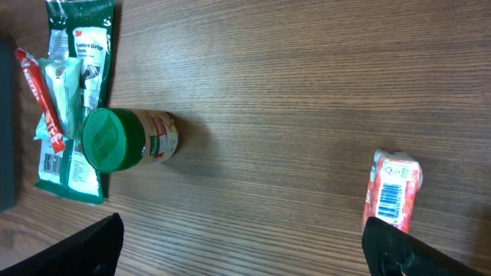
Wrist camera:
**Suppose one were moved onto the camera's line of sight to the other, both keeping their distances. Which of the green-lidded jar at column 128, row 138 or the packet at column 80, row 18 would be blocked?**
The packet

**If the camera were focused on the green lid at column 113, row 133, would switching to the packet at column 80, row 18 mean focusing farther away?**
Yes

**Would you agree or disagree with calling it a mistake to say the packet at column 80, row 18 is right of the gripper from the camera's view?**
Agree

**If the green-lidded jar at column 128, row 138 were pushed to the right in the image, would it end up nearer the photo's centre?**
Yes

